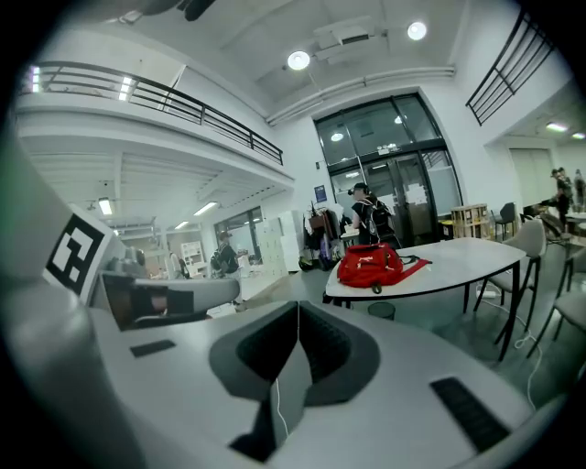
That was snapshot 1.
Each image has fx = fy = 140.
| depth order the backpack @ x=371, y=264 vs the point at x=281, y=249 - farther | point at x=281, y=249 |
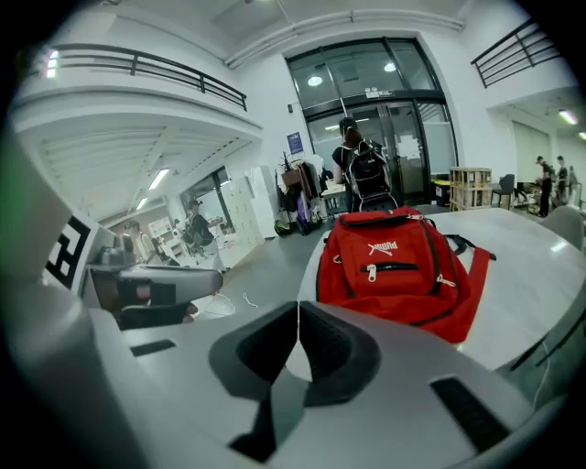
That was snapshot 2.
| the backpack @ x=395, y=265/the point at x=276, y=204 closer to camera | backpack @ x=395, y=265 |
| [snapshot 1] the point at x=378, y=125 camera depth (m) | 2.93 |
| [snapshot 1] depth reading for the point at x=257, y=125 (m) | 3.17 |
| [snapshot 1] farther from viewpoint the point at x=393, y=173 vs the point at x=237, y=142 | point at x=393, y=173 |
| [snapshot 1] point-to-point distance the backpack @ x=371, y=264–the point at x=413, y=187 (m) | 3.53 |
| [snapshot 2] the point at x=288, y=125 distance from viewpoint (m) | 2.52 |
